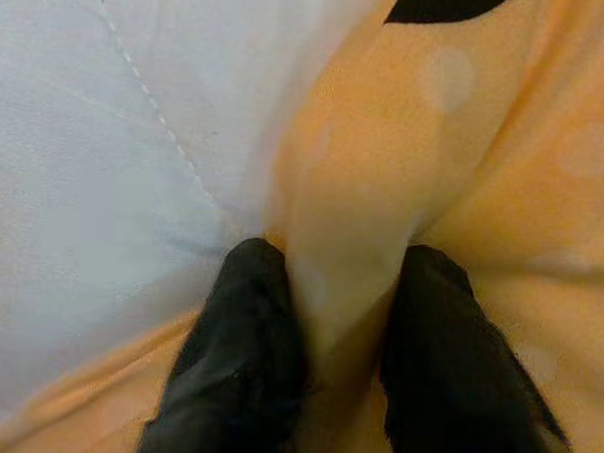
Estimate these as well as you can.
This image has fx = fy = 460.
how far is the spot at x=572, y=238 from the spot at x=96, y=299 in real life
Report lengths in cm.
9 centimeters
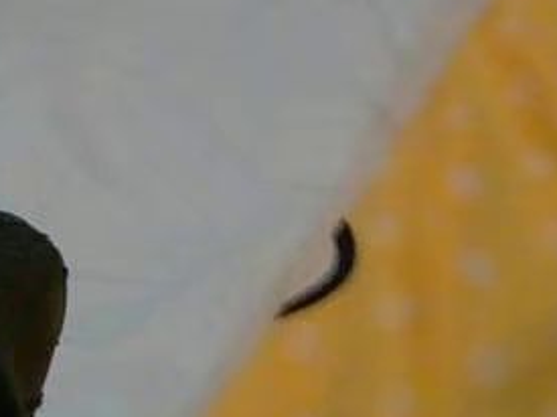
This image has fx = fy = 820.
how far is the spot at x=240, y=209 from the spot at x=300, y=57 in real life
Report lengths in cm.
9 centimeters
